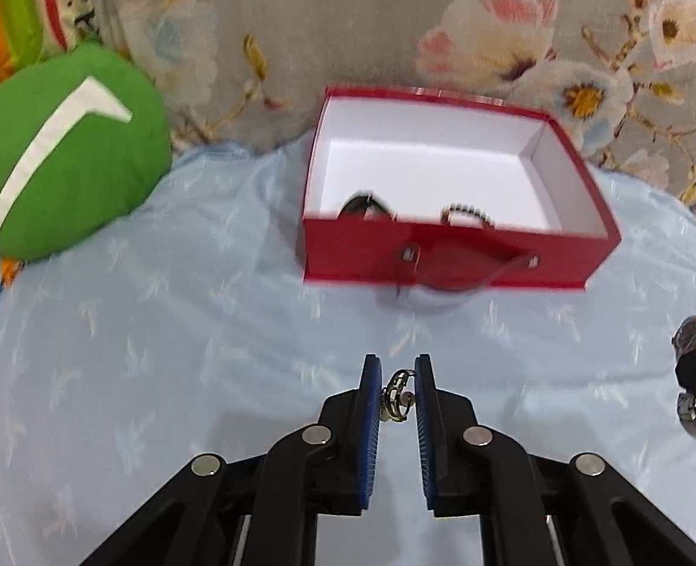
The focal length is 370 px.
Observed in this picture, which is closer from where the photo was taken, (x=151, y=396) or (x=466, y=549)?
(x=466, y=549)

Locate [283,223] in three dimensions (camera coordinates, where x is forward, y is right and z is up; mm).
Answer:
(409, -74, 66)

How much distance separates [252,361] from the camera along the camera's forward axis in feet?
0.981

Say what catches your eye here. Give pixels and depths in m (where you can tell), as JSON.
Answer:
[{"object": "round green cushion", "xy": [60, 162]}, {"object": "red box", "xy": [456, 257], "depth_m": 0.331}, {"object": "beaded bracelet", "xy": [465, 211]}, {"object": "small gold ring", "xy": [398, 394]}]

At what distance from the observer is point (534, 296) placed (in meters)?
0.361

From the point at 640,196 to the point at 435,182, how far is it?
1.219 feet

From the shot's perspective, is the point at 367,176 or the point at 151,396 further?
the point at 367,176

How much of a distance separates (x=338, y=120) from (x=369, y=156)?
0.067 meters

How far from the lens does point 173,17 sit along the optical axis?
354mm

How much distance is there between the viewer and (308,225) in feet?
1.004

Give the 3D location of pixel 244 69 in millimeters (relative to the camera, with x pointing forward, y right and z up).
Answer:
(425, -150, 285)

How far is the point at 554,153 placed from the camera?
429 mm

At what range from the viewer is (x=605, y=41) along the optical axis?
0.321m

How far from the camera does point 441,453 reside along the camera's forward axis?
0.073 metres

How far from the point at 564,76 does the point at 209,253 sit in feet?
1.715

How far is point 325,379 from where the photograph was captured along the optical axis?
0.290m

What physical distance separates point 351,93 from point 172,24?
27.9 centimetres

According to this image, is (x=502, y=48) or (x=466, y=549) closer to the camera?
(x=466, y=549)
